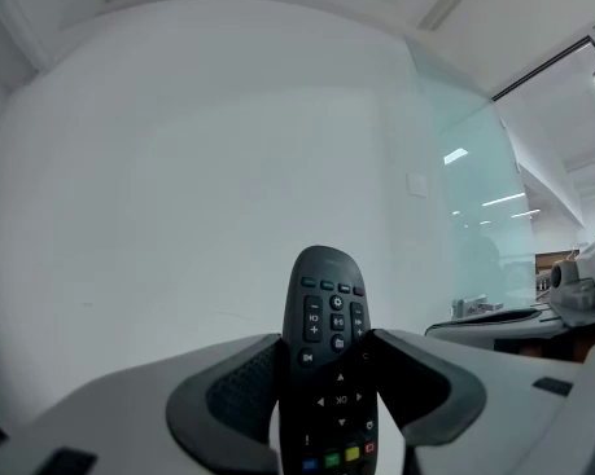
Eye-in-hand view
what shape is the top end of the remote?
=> rounded
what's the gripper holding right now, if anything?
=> a black remote control
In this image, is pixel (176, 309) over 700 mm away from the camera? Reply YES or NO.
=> NO.
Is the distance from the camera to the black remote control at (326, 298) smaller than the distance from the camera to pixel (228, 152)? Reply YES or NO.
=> YES.
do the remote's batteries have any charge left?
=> Can't tell battery charge from a photo.
